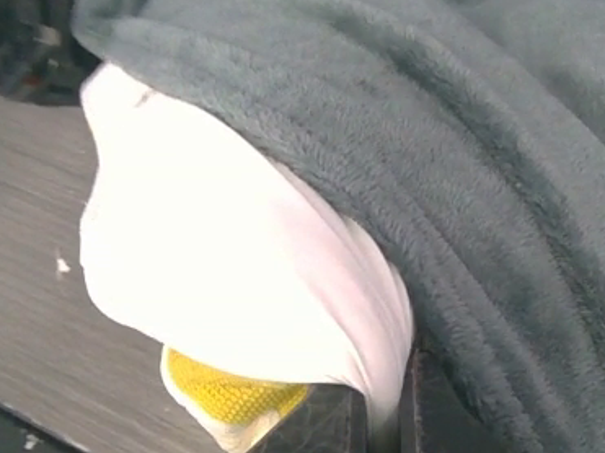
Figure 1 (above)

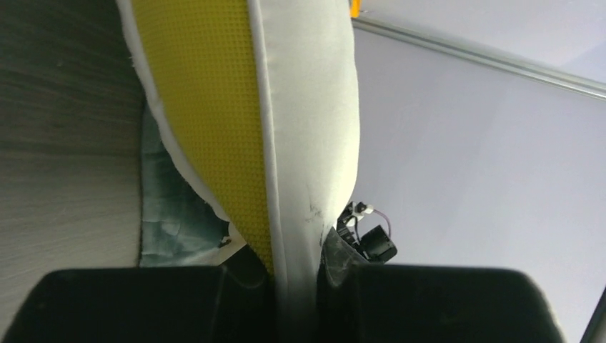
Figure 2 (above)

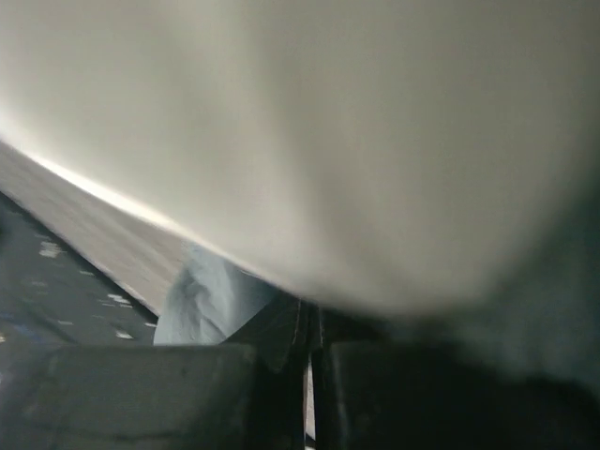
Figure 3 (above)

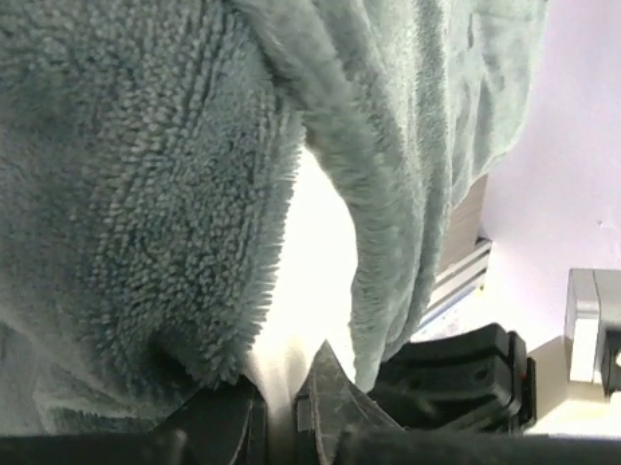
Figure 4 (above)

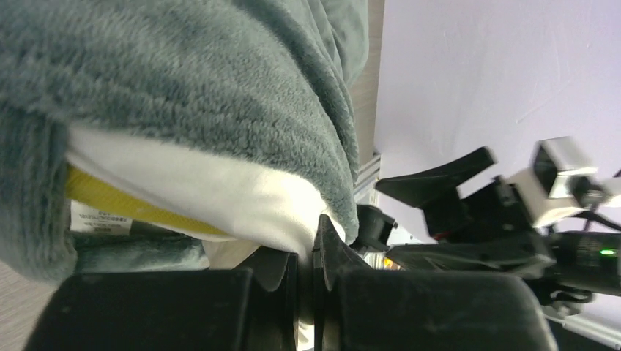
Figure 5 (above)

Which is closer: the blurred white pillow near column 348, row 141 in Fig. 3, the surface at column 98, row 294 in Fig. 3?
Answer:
blurred white pillow near column 348, row 141 in Fig. 3
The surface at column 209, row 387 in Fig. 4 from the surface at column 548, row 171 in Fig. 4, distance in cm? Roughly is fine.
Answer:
72
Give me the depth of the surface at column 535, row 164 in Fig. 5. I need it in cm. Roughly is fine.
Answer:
28
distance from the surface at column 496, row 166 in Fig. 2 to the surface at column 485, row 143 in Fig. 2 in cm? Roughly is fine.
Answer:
7
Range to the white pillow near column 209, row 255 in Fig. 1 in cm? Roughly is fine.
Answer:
13
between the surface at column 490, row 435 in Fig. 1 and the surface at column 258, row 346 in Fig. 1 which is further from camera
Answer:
surface at column 258, row 346 in Fig. 1
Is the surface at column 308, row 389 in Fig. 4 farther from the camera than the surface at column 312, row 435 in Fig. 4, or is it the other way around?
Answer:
surface at column 308, row 389 in Fig. 4
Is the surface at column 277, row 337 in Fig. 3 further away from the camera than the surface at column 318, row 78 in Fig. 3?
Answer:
No.
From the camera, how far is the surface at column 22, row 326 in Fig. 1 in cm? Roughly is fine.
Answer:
51
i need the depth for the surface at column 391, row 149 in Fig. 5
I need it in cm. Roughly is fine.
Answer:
86
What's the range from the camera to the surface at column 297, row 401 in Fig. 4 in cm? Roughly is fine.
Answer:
9
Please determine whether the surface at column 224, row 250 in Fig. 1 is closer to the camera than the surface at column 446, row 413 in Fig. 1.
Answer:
No.
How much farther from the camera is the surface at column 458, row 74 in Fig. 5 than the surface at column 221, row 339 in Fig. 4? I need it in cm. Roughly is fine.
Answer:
61
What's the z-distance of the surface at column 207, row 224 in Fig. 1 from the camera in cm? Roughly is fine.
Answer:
14
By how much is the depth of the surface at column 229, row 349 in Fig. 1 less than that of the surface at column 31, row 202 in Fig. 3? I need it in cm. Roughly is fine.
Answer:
13
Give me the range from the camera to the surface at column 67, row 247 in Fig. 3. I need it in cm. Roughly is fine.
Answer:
25
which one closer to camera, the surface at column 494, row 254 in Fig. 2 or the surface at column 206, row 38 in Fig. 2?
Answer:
surface at column 206, row 38 in Fig. 2
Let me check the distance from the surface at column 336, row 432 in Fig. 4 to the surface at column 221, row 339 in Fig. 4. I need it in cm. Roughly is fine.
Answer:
3
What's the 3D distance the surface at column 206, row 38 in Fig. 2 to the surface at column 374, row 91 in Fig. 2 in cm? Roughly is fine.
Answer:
91
